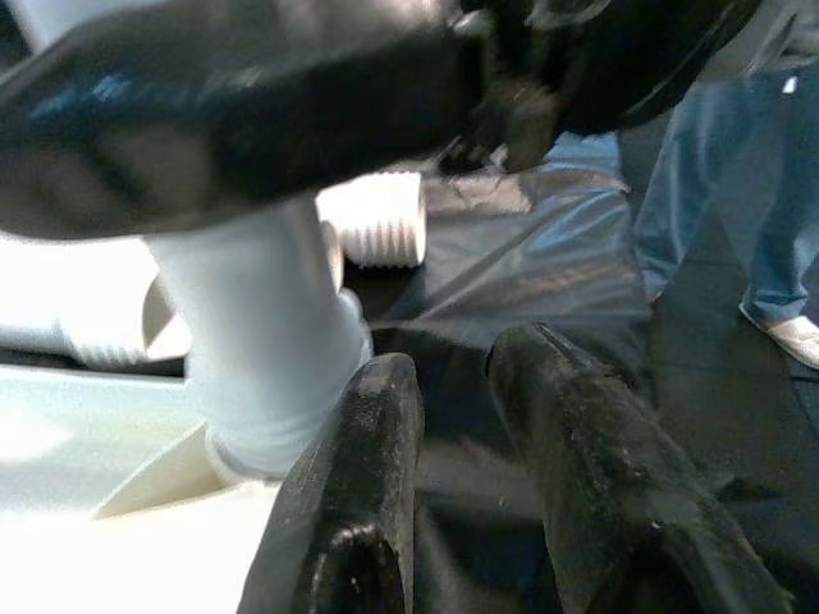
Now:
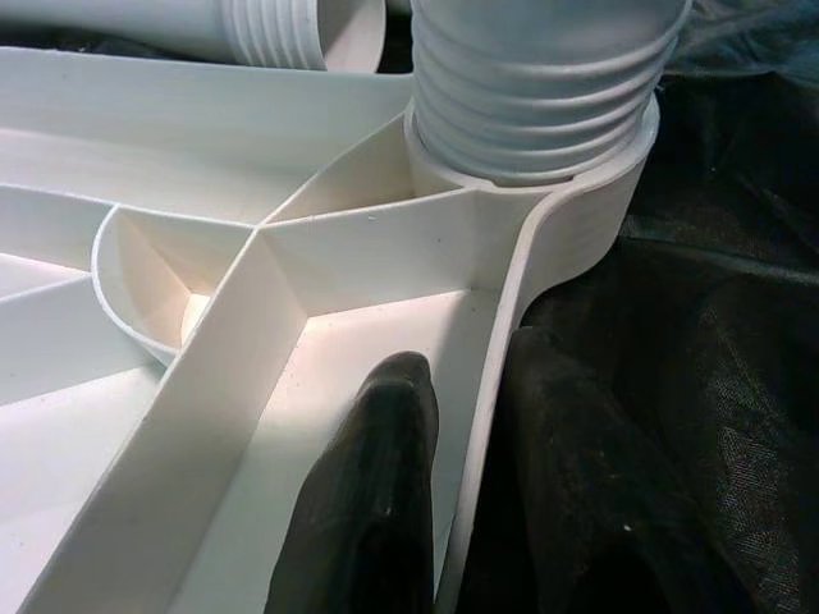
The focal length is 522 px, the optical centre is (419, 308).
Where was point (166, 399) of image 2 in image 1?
out of view
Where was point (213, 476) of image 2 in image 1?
out of view
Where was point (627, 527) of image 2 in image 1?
on the gripper
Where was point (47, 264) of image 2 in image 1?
out of view
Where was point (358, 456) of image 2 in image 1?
on the gripper
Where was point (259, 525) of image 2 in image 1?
out of view
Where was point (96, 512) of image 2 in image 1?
out of view
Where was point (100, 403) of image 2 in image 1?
out of view
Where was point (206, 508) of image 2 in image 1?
out of view
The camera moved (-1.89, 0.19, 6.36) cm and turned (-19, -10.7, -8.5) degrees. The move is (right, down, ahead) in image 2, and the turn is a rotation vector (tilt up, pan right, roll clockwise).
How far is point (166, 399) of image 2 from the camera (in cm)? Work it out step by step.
Match in image 1: out of view, so can't triangulate
Depth by eye ≈ 9.4 cm
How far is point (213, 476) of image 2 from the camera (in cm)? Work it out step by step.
Match in image 1: out of view, so can't triangulate
Depth by eye ≈ 10.8 cm
